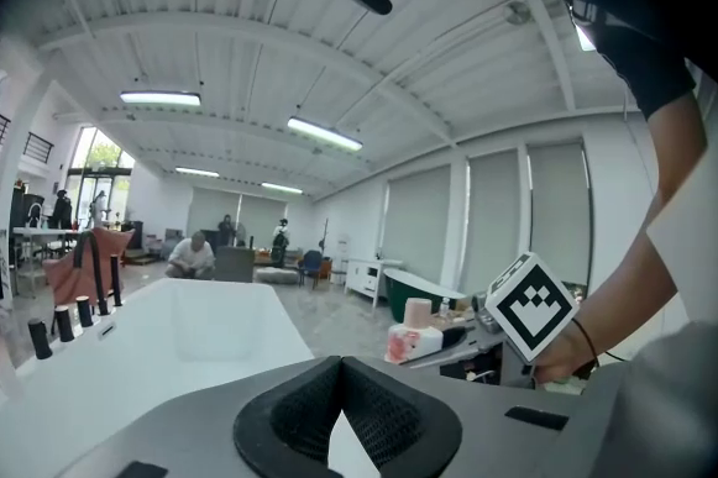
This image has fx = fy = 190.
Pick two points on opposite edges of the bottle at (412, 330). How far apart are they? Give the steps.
Real size: about 6.0 cm
Edges: (389, 330), (439, 330)
Size in the image = 439 - 389 = 50 px
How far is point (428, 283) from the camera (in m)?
2.564
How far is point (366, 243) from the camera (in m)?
4.055
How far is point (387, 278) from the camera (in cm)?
258.0
